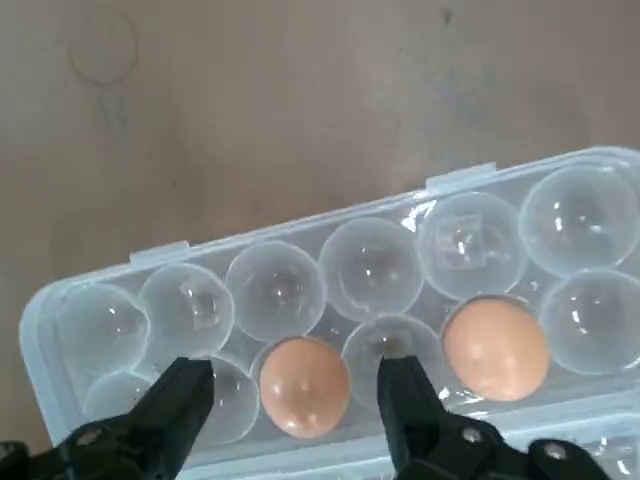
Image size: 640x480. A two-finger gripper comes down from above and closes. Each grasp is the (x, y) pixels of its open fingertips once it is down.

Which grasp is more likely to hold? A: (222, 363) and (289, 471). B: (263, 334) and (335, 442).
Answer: B

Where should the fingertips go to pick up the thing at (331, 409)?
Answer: [[247, 349], [365, 421]]

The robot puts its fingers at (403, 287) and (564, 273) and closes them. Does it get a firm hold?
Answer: No

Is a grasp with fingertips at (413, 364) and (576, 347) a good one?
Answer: Yes

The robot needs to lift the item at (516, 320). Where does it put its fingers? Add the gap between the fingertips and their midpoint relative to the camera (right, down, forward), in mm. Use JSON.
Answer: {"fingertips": [[421, 342], [563, 350]], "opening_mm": 62, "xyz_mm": [76, 46, 175]}

